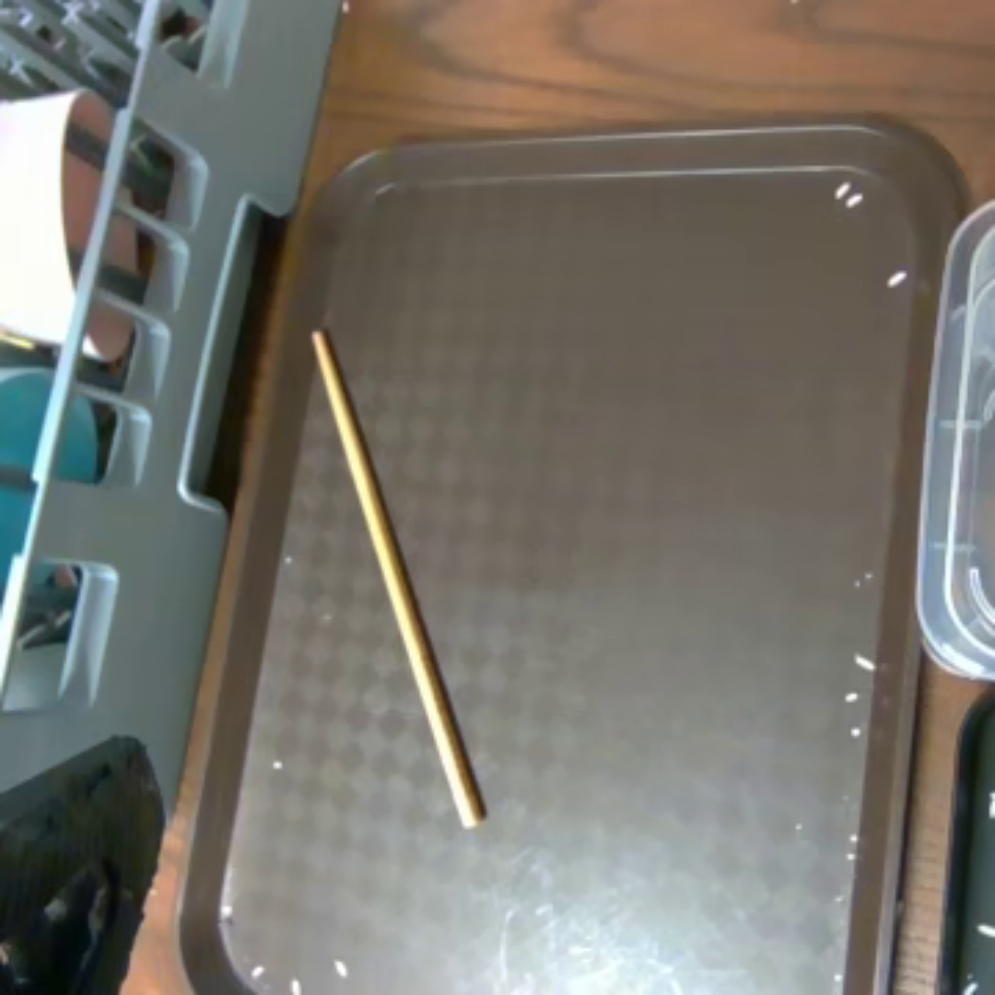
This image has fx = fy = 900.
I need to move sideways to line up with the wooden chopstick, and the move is 3 in left.
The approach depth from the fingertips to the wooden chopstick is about 10 in.
